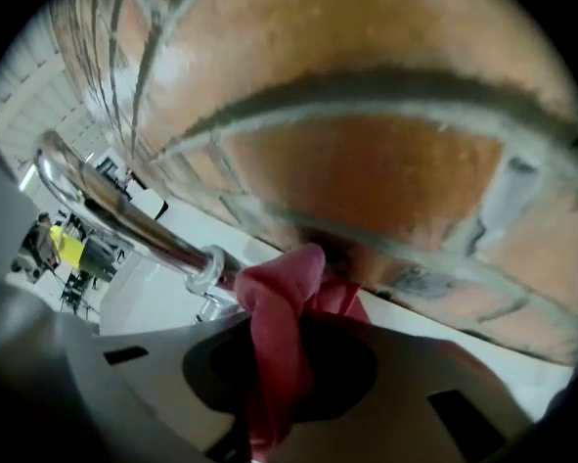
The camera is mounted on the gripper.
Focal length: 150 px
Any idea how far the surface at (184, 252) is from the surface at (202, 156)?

Close to 7.2 cm.

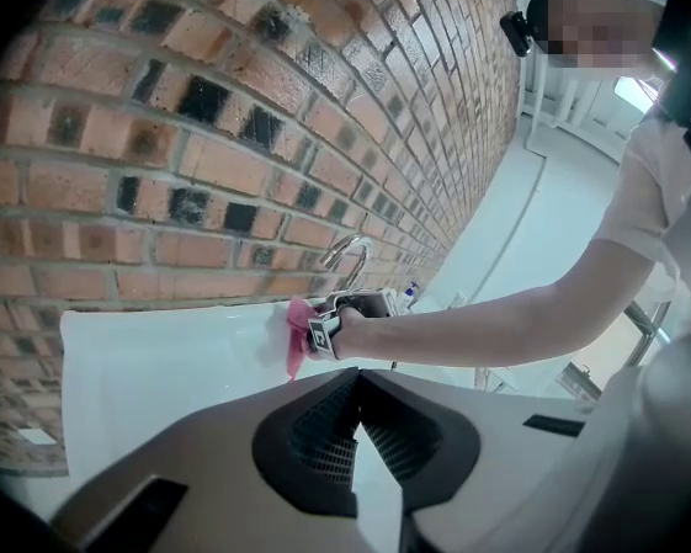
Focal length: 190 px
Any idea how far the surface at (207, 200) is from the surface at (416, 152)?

Close to 46.9 cm.

